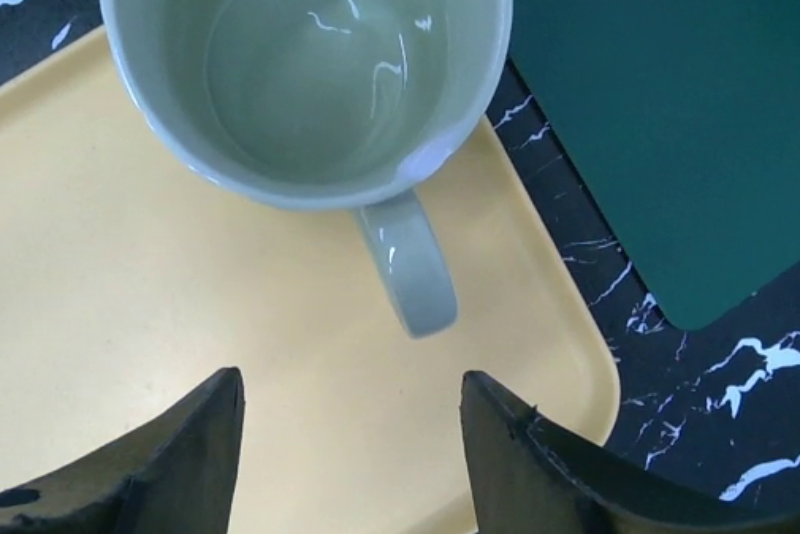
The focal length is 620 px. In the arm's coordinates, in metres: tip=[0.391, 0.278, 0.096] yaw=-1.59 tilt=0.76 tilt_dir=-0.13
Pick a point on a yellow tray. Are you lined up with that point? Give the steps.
Yellow tray: pixel (51, 281)
Where the gripper would land, going straight down: (330, 327)
Gap right in the picture ≈ -0.099 m
Gap up in the picture ≈ 0.018 m
Picture right, in the arm's axes = (cos(yaw), sin(yaw)) = (cos(-1.59), sin(-1.59)) = (-0.019, -1.000)
Picture up, in the arm's axes = (-sin(yaw), cos(yaw)) = (1.000, -0.019)
Move = gap right × picture right + gap up × picture up = -0.099 × (-0.019, -1.000) + 0.018 × (1.000, -0.019) = (0.020, 0.099) m
Goal = tip + move = (0.391, 0.278) + (0.020, 0.099) = (0.411, 0.377) m
Distance to move = √(0.020² + 0.099²) = 0.101 m
Lined up (within 0.02 m)? 0.101 ≥ 0.02, so no
